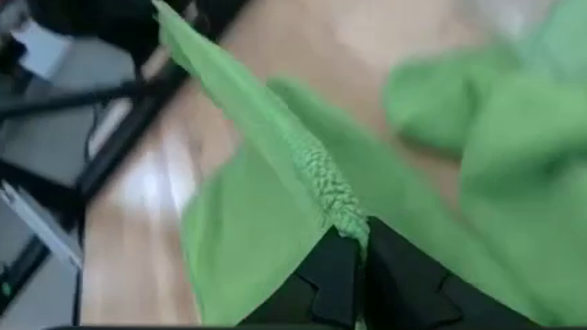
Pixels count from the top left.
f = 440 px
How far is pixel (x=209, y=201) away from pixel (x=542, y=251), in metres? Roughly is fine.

Straight line: 0.30 m.

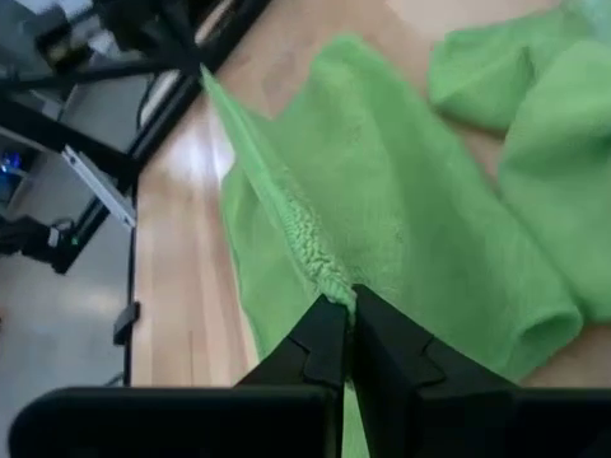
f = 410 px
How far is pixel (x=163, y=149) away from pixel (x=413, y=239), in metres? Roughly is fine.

Straight line: 0.50 m.

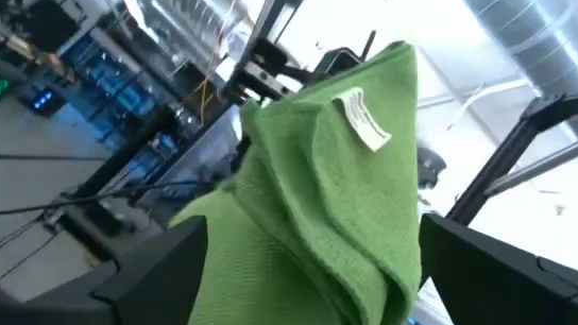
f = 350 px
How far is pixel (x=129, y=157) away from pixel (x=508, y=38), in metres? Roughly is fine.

Straight line: 1.80 m.

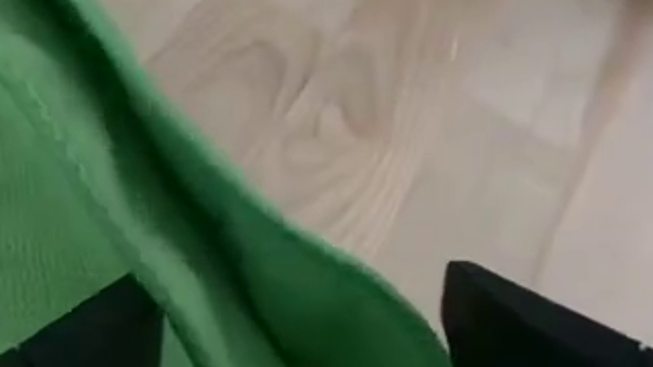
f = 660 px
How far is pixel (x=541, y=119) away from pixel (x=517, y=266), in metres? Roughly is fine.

Straight line: 0.06 m.

